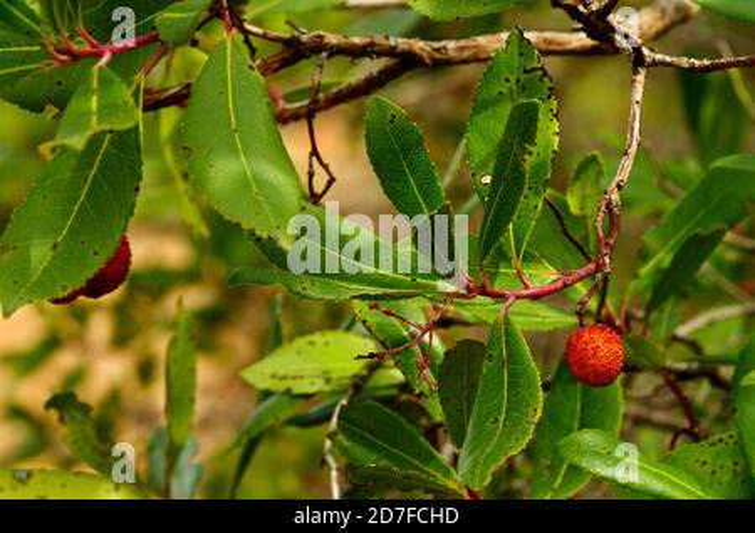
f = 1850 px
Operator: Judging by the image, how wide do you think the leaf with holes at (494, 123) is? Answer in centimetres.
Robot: 2.5 centimetres
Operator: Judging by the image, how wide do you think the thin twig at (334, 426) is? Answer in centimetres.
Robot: 0.3 centimetres
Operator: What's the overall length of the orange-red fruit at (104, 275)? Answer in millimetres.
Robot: 27 millimetres
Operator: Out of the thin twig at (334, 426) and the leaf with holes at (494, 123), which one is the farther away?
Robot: the thin twig
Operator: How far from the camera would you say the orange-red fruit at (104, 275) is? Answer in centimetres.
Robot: 53.8 centimetres
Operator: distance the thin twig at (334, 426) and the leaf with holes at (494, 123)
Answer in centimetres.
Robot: 13.8 centimetres
